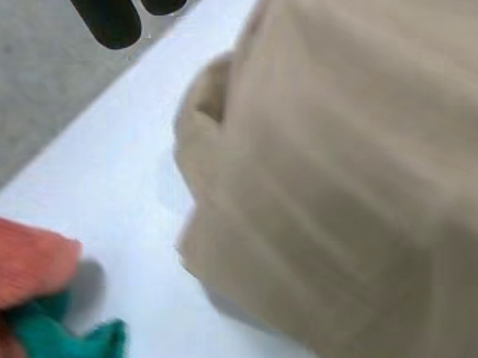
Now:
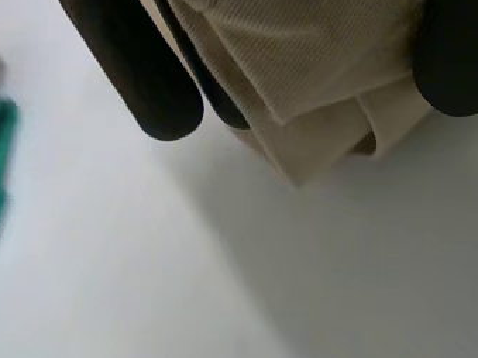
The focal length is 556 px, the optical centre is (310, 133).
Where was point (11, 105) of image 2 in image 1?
[121, 326]
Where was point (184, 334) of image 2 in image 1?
out of view
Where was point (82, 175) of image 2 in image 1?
out of view
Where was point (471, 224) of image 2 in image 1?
out of view
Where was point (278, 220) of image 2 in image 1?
out of view
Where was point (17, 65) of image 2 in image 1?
[117, 275]
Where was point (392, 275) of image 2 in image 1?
out of view
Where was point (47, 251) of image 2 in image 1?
out of view
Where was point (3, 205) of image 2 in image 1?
out of view
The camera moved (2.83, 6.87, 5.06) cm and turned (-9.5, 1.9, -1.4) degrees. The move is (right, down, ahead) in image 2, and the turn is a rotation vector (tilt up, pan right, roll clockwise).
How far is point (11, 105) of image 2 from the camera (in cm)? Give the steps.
Match in image 1: (121, 326)
Lens distortion: small
With the camera's turn undone = (121, 326) rotated by (9.5, -1.9, 1.4) degrees = (105, 224)
Shift in y = 224 − 105 = 119 px
Pixels from centre = 224 − 133 = 91 px
Depth = (focal length × move down − pixels from centre × move ahead) ÷ shift = (556 × 6.87 − 91 × 5.06) ÷ 119 = (3819.72 − 460.46) ÷ 119 = 3359.26 ÷ 119 = 28.2 cm
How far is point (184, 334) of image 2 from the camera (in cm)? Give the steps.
Match in image 1: out of view, so can't triangulate
Estimated depth ≈ 15.3 cm
